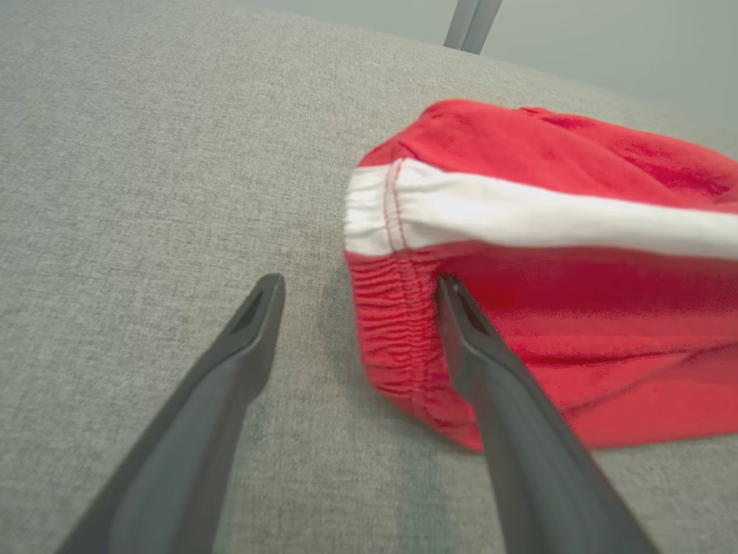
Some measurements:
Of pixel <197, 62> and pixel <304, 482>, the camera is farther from pixel <197, 62>.
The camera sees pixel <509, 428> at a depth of 66 millimetres.
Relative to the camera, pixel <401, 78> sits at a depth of 249 millimetres.
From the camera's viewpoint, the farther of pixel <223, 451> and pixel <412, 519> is pixel <412, 519>.
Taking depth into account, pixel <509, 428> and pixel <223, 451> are 51 millimetres apart.
